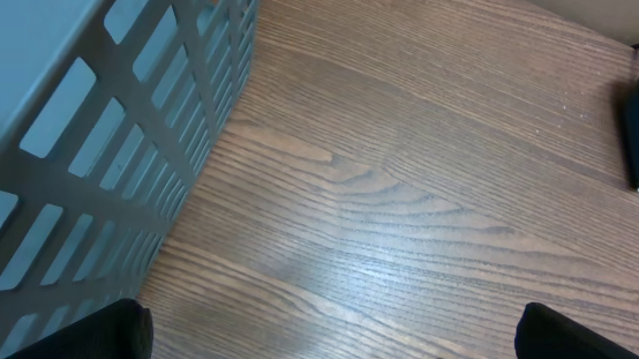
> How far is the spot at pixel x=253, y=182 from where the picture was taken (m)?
0.331 m
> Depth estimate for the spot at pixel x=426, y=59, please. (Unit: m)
0.383 m
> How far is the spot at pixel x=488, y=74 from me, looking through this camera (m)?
0.388 m
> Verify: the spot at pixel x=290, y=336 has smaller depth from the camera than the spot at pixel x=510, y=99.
yep
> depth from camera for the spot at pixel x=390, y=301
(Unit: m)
0.321 m
